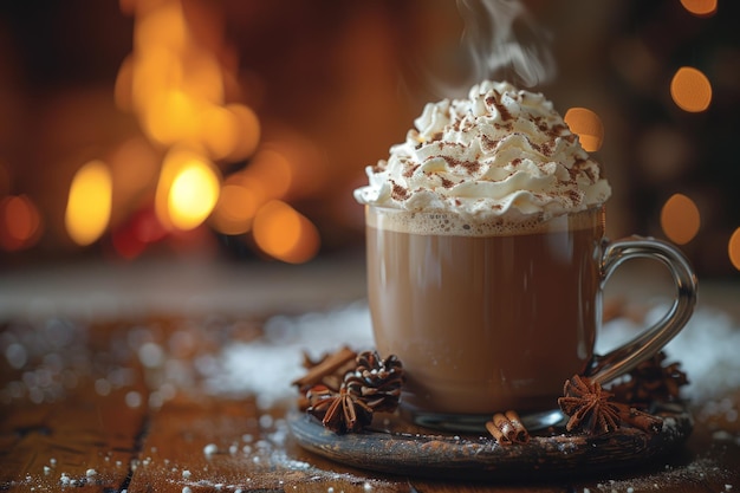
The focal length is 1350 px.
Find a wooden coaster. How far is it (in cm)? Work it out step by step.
Position in the image: (486, 451)
Opposite edges: (305, 447), (685, 440)
Size in the image = sqrt((685 - 305)**2 + (447 - 440)**2) = 380 px
True size ~ 13.1 cm
Distance from the camera = focal length * true size / size in the image = 1350 * 13.1 / 380 = 46.5 cm
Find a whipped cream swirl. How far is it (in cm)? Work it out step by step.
Position in the image: (487, 161)
Opposite edges: (367, 168), (594, 161)
Size in the image = sqrt((594 - 367)**2 + (168 - 161)**2) = 227 px
True size ~ 8.3 cm
Distance from the camera = focal length * true size / size in the image = 1350 * 8.3 / 227 = 49.4 cm
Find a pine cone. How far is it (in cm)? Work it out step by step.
Position in the image: (376, 381)
Opposite edges: (358, 355), (395, 409)
Size in the image = sqrt((395 - 358)**2 + (409 - 355)**2) = 65 px
True size ~ 2.4 cm
Distance from the camera = focal length * true size / size in the image = 1350 * 2.4 / 65 = 49.8 cm
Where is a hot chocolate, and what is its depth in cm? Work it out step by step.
Position in the image: (497, 259)
Opposite edges: (471, 89), (537, 425)
Size in the image = sqrt((537 - 471)**2 + (425 - 89)**2) = 342 px
True size ~ 12.5 cm
Distance from the camera = focal length * true size / size in the image = 1350 * 12.5 / 342 = 49.3 cm
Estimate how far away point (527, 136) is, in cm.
50.1
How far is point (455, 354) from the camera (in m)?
0.49
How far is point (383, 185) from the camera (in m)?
0.49
